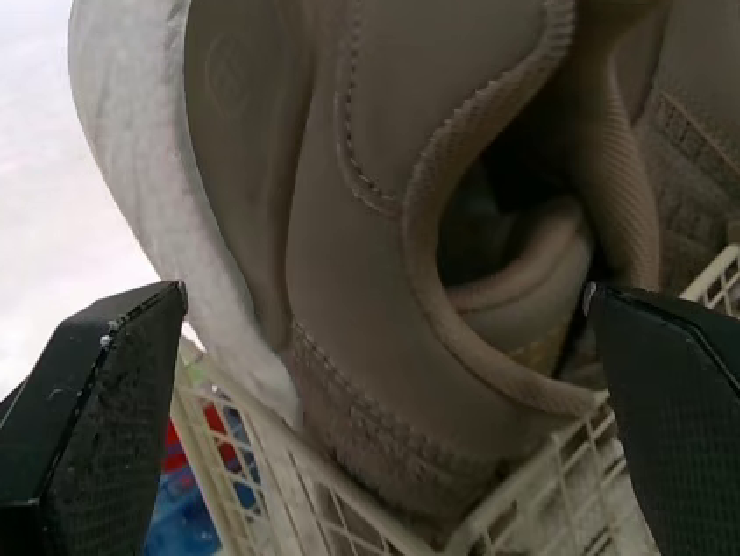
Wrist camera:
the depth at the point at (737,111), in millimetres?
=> Its depth is about 191mm.
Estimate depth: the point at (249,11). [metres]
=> It's roughly 0.11m from the lens.
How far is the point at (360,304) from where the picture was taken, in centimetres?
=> The camera is 10cm from the point at (360,304).
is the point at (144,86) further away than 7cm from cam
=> Yes.
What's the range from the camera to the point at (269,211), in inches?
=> About 5in.
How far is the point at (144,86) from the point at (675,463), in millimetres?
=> Looks like 109mm.
